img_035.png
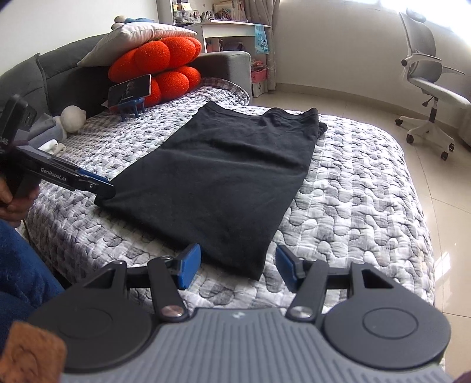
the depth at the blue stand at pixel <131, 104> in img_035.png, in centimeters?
approx. 56.9 centimetres
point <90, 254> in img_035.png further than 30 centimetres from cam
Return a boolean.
false
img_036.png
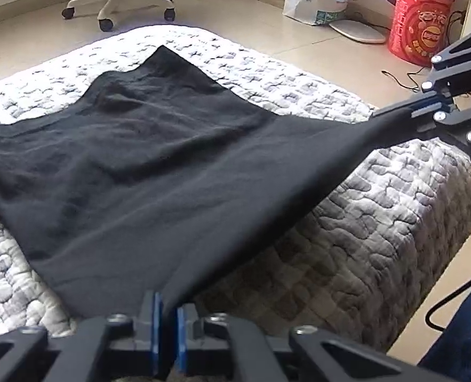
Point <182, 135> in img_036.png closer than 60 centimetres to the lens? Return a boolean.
true
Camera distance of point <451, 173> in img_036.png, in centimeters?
approx. 37.8 centimetres
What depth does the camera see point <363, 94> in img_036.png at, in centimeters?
approx. 134.5 centimetres
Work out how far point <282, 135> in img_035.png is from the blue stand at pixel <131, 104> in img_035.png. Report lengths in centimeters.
approx. 48.9 centimetres
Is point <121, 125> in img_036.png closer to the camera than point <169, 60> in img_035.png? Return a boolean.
true
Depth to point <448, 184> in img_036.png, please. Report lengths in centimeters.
approx. 36.6 centimetres
